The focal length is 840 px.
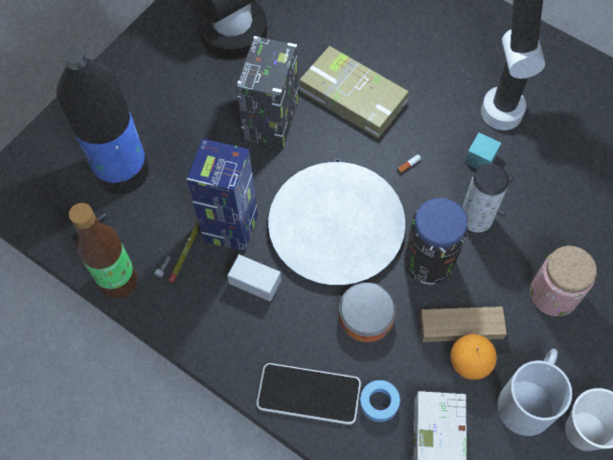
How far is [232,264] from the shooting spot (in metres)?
1.318

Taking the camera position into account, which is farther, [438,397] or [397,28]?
[397,28]

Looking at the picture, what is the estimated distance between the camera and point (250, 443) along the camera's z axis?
6.214 feet

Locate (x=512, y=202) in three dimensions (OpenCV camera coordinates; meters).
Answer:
(0.336, -0.044, 1.360)

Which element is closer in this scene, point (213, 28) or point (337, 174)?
point (337, 174)

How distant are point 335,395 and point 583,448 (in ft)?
1.161

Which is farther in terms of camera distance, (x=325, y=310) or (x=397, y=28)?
(x=397, y=28)

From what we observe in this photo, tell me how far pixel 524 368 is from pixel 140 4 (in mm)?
1730

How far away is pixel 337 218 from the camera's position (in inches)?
53.04

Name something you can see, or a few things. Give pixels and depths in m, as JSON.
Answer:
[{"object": "phone", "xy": [308, 394], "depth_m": 1.219}, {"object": "cup", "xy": [599, 421], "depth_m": 1.201}, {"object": "pencil", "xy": [184, 252], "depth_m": 1.319}]

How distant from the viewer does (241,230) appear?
1258mm

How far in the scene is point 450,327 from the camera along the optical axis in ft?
4.084

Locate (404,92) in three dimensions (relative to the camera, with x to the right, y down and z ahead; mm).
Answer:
(165, -231, 1412)

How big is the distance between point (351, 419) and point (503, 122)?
55.6 centimetres

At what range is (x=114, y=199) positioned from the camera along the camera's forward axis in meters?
1.370

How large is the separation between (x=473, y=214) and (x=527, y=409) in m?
0.301

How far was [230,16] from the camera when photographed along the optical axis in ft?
4.669

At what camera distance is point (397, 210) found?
1.340 meters
